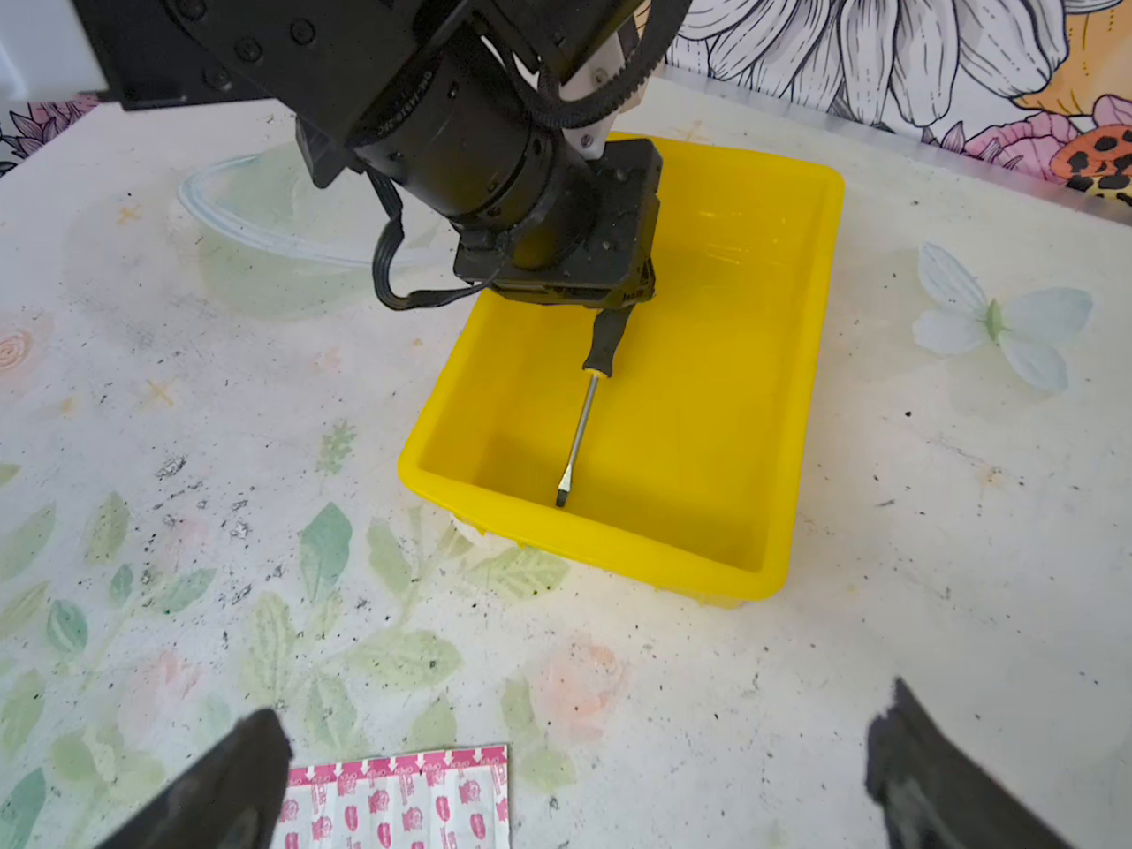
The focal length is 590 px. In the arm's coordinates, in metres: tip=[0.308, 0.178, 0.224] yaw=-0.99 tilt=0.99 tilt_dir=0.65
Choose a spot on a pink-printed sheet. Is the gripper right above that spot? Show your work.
Pink-printed sheet: pixel (386, 825)
Spot straight below the gripper: (618, 754)
Error right in the image ≈ -0.109 m
Error up in the image ≈ -0.027 m
Image right, in the arm's axes = (cos(yaw), sin(yaw)) = (cos(-0.99), sin(-0.99)) = (0.549, -0.836)
Image up, in the arm's axes = (-sin(yaw), cos(yaw)) = (0.836, 0.549)
Move = error right × image right + error up × image up = -0.109 × (0.549, -0.836) + (-0.027) × (0.836, 0.549) = (-0.082, 0.076) m
New position = tip + move = (0.308, 0.178) + (-0.082, 0.076) = (0.226, 0.254) m
Distance to move = √((-0.082)² + 0.076²) = 0.112 m
Lined up (within 0.02 m)? 0.112 ≥ 0.02, so no
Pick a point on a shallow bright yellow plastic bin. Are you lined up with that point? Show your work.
Shallow bright yellow plastic bin: pixel (680, 509)
Spot straight below the gripper: (618, 754)
Error right in the image ≈ 0.039 m
Error up in the image ≈ 0.110 m
Image right, in the arm's axes = (cos(yaw), sin(yaw)) = (cos(-0.99), sin(-0.99)) = (0.549, -0.836)
Image up, in the arm's axes = (-sin(yaw), cos(yaw)) = (0.836, 0.549)
Move = error right × image right + error up × image up = 0.039 × (0.549, -0.836) + 0.110 × (0.836, 0.549) = (0.113, 0.028) m
New position = tip + move = (0.308, 0.178) + (0.113, 0.028) = (0.421, 0.206) m
Distance to move = √(0.113² + 0.028²) = 0.116 m
Lined up (within 0.02 m)? 0.116 ≥ 0.02, so no
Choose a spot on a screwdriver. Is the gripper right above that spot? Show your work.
Screwdriver: pixel (598, 351)
Spot straight below the gripper: (618, 754)
Error right in the image ≈ -0.004 m
Error up in the image ≈ 0.193 m
Image right, in the arm's axes = (cos(yaw), sin(yaw)) = (cos(-0.99), sin(-0.99)) = (0.549, -0.836)
Image up, in the arm's axes = (-sin(yaw), cos(yaw)) = (0.836, 0.549)
Move = error right × image right + error up × image up = -0.004 × (0.549, -0.836) + 0.193 × (0.836, 0.549) = (0.159, 0.109) m
New position = tip + move = (0.308, 0.178) + (0.159, 0.109) = (0.467, 0.287) m
Distance to move = √(0.159² + 0.109²) = 0.193 m
Lined up (within 0.02 m)? 0.193 ≥ 0.02, so no
